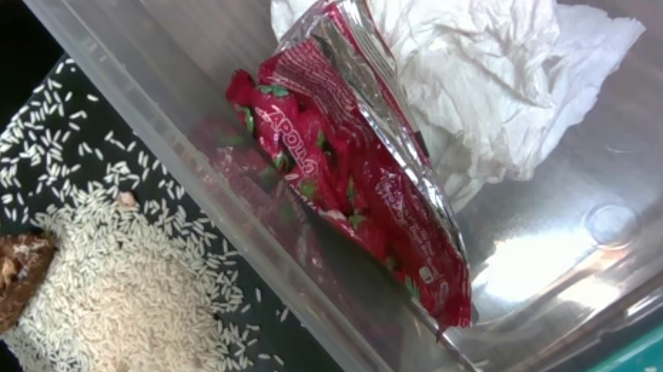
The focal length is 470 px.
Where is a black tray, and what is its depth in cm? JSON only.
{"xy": [9, 59], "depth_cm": 22.4}
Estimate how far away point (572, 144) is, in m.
0.18
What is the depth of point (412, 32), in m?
0.17
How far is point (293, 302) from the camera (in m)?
0.12
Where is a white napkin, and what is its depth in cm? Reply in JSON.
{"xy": [509, 54], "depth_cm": 15.9}
